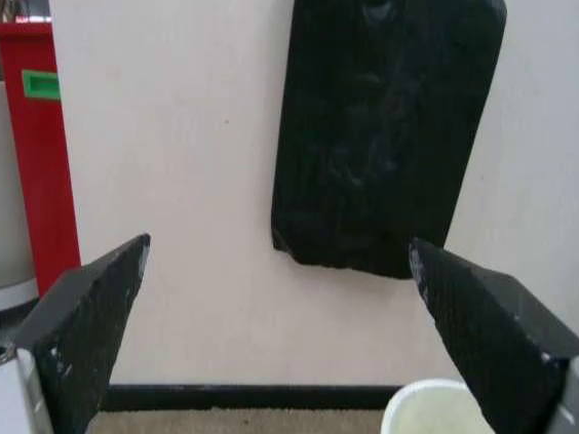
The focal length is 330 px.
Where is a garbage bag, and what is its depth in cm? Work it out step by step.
Position in the image: (389, 76)
Endpoints: (282, 119), (472, 141)
Size in pixels = sqrt((472 - 282)**2 + (141 - 119)**2) = 191 px
Actual size ~ 31.9 cm
Depth = focal length * actual size / size in pixels = 330 * 31.9 / 191 = 55.1 cm
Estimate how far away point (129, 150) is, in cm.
59.0
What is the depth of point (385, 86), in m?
0.525
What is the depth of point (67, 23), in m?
0.525
